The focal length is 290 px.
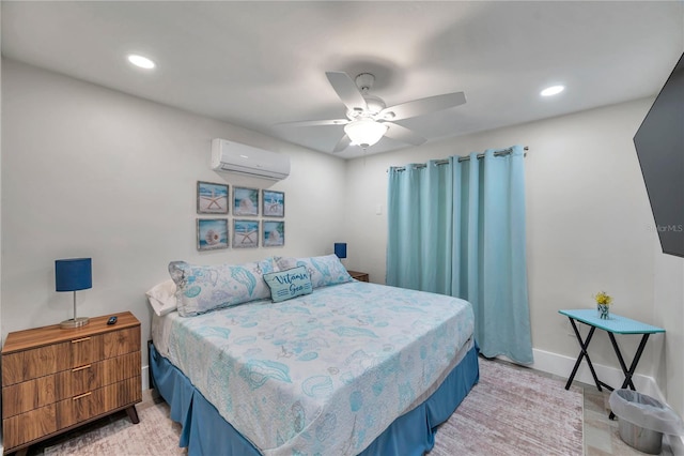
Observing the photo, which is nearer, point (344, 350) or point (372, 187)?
point (344, 350)

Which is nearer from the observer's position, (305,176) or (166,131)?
(166,131)

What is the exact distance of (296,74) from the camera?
6.72 ft

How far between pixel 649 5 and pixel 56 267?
145 inches

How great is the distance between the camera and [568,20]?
1513mm

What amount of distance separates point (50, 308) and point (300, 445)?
7.11ft

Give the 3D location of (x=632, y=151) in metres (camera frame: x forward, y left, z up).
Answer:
(2.42, -2.45, 0.64)

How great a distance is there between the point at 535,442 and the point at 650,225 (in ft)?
6.39

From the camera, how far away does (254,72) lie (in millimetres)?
2035

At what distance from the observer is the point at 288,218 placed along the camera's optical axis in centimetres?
366

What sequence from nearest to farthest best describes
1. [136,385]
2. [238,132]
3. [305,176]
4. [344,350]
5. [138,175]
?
1. [344,350]
2. [136,385]
3. [138,175]
4. [238,132]
5. [305,176]

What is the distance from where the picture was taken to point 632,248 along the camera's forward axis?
2422mm

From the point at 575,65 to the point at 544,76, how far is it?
175mm

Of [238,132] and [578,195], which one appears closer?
[578,195]

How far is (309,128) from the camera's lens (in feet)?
10.3

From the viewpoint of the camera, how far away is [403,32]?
5.25ft

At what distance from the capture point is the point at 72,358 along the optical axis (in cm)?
182

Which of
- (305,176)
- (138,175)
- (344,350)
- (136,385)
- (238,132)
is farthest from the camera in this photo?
(305,176)

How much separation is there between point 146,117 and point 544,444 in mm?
3876

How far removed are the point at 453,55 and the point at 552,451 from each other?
256 centimetres

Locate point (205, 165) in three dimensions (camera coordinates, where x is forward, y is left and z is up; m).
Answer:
(2.88, 1.36, 0.63)

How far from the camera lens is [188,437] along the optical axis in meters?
1.77

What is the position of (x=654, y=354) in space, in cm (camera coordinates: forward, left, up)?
(231, -252, -102)
